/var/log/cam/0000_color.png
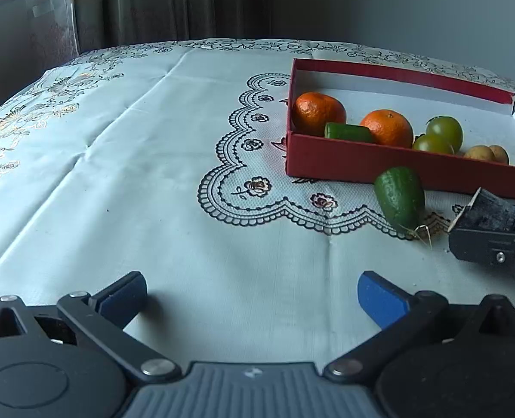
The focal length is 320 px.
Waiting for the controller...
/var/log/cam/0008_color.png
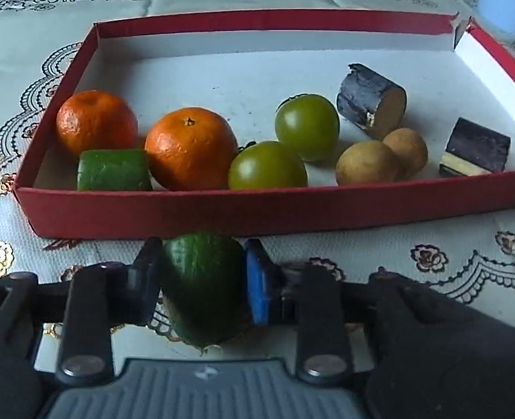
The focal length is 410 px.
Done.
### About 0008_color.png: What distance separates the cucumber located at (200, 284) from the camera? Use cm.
12.9

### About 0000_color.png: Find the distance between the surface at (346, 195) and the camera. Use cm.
21.1

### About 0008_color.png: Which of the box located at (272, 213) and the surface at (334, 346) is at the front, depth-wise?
surface at (334, 346)

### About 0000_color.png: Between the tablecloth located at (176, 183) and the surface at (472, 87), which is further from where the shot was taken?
surface at (472, 87)

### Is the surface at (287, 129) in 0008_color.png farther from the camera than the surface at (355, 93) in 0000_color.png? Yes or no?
no

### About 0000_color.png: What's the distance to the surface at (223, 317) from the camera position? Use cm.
14.4

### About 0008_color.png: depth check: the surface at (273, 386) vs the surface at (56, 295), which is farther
surface at (56, 295)

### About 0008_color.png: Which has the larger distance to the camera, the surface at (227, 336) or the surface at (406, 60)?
surface at (406, 60)

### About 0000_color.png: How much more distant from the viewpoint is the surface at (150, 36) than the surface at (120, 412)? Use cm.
66.9

